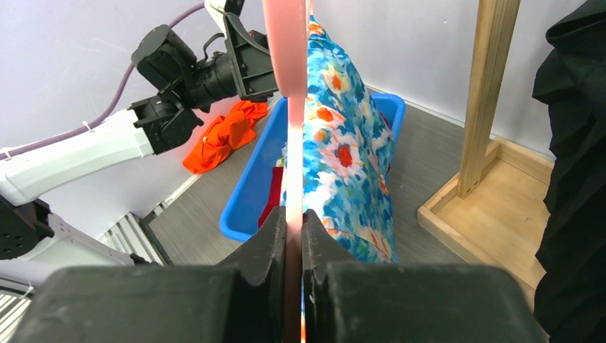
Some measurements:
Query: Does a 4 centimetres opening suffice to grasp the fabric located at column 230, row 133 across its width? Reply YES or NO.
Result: NO.
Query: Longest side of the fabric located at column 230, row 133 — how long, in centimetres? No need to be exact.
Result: 31 centimetres.
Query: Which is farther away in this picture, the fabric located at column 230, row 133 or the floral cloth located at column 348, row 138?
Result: The fabric.
